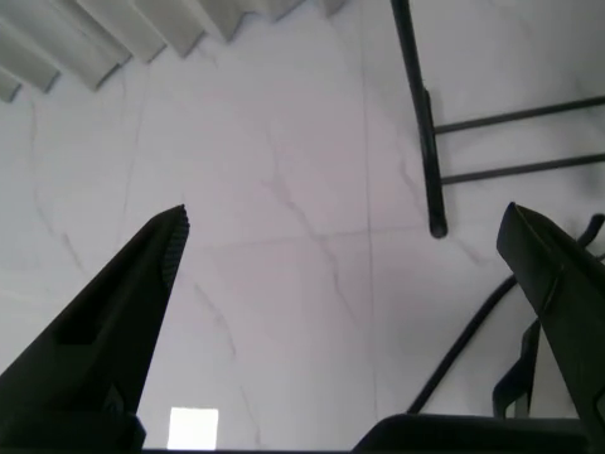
closer to camera (the surface at [403, 192] vs the surface at [289, 54]) - the surface at [403, 192]
the surface at [289, 54] to the surface at [335, 375] straight line - 95.8 centimeters
line length the surface at [403, 192] to the surface at [357, 56] - 46.3 centimeters
point-to-point distance the surface at [492, 133]–the surface at [37, 299] - 143.5 centimeters
distance camera to the surface at [492, 133] - 98.7 centimeters
greater camera distance (the surface at [398, 191], the surface at [357, 56]) - the surface at [357, 56]
the surface at [335, 375] z distance from camera - 94.1 centimeters
